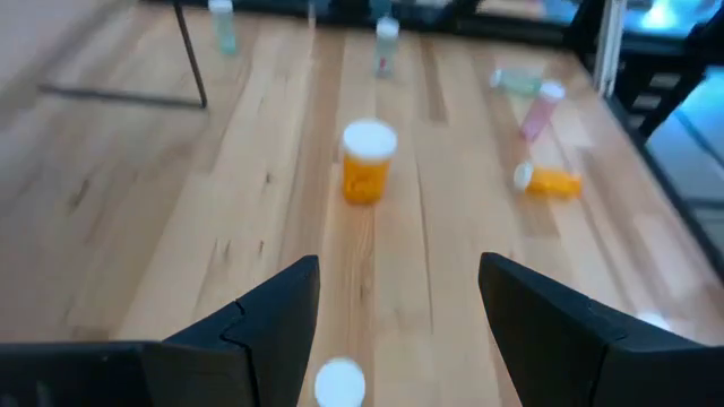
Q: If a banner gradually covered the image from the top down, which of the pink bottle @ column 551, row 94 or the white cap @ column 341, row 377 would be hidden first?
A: the pink bottle
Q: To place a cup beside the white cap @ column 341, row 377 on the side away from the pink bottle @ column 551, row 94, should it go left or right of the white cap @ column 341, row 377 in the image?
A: left
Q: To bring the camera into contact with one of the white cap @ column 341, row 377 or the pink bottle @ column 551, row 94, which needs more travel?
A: the pink bottle
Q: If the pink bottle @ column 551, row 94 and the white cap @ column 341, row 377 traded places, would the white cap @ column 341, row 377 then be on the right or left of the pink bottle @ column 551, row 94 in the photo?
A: right
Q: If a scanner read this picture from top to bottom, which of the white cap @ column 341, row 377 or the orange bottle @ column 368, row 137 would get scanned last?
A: the white cap
